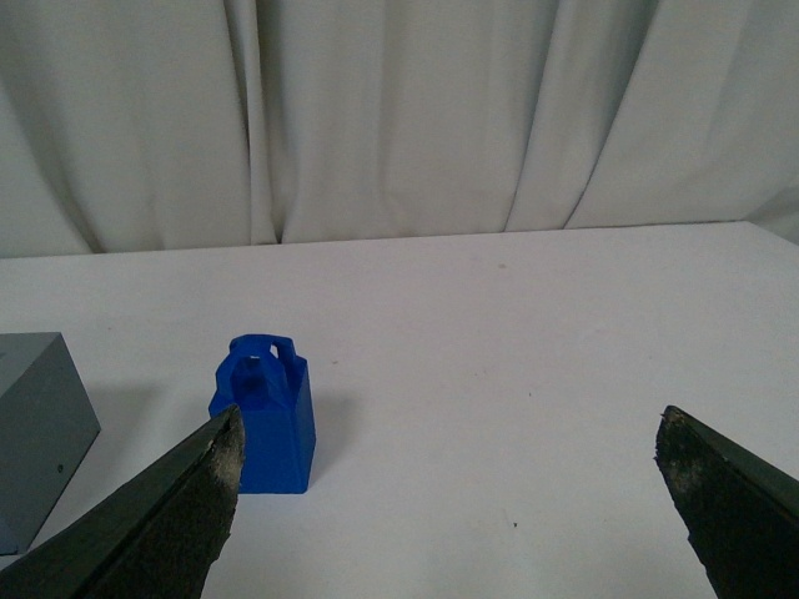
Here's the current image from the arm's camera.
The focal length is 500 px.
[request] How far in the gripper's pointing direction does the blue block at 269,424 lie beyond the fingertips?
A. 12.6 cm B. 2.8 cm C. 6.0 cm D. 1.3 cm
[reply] A
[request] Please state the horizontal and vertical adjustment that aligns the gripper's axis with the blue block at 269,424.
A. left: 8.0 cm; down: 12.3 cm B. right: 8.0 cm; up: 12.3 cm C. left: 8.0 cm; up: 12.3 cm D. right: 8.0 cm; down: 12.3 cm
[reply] A
